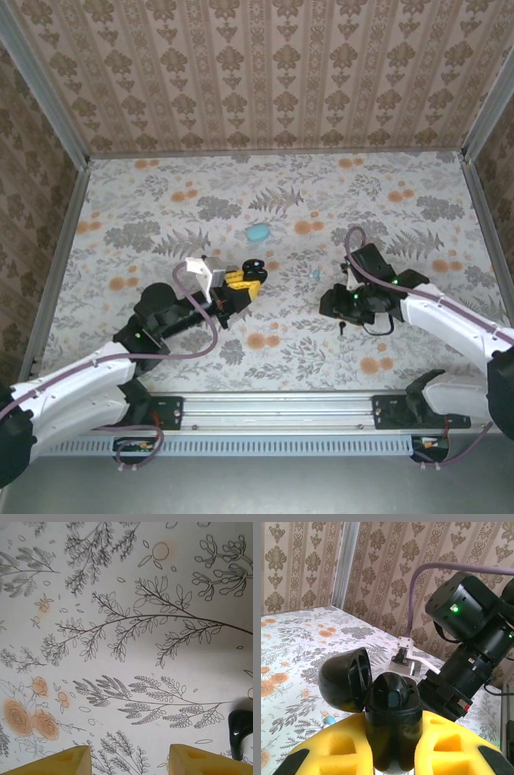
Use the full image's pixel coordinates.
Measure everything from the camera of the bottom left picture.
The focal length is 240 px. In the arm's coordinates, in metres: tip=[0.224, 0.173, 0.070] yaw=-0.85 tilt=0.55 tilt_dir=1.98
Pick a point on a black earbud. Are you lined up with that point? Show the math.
Black earbud: at (241, 730)
Spot straight below the gripper: (178, 700)
Error right in the image ~ 0.037 m
Error up in the image ~ -0.006 m
Image right, in the arm's axes = (cos(yaw), sin(yaw)) = (cos(-0.85), sin(-0.85)) = (0.660, -0.751)
Image up, in the arm's axes = (-sin(yaw), cos(yaw)) = (0.751, 0.660)
Move = error right * image right + error up * image up = 0.037 * (0.660, -0.751) + (-0.006) * (0.751, 0.660) = (0.020, -0.032) m
Target = tip + move = (0.224, 0.173) + (0.020, -0.032) = (0.244, 0.141) m
Length of the move = sqrt(0.020**2 + (-0.032)**2) = 0.038 m
Lined up (within 0.02 m)? 0.038 >= 0.02, so no
